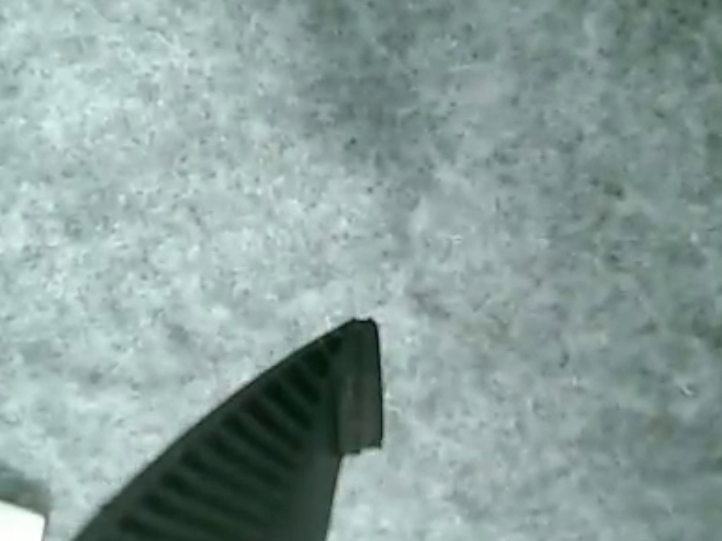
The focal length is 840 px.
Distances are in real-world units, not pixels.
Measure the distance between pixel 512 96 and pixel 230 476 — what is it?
75 millimetres

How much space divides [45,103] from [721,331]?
0.126 metres

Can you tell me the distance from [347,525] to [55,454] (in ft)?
0.199

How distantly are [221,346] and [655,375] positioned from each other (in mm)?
84

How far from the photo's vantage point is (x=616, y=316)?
6.12 inches

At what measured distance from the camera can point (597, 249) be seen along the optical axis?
14.8 centimetres

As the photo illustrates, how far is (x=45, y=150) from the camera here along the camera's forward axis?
144 millimetres

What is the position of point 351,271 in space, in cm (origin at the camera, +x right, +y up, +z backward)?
(-0.2, 0.0, -15.3)

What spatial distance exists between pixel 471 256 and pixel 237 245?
0.041m

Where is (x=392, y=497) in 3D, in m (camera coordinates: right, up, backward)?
(0.007, -0.047, -0.180)

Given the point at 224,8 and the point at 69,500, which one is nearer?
the point at 224,8

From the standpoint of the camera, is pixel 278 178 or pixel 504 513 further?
pixel 504 513

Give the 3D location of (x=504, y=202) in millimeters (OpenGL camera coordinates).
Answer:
(25, 12, -145)

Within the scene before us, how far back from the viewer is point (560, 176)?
14.2 centimetres

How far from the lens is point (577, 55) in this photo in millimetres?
131

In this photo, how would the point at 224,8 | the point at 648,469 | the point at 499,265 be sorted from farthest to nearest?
the point at 648,469 → the point at 499,265 → the point at 224,8

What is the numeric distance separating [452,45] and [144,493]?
79 millimetres

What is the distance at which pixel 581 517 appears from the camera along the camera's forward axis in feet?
0.594

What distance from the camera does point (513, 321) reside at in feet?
0.515

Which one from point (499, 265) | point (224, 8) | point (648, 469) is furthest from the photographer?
point (648, 469)

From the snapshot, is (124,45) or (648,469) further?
(648,469)

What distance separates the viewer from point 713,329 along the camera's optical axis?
6.14 inches

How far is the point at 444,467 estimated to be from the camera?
0.575ft
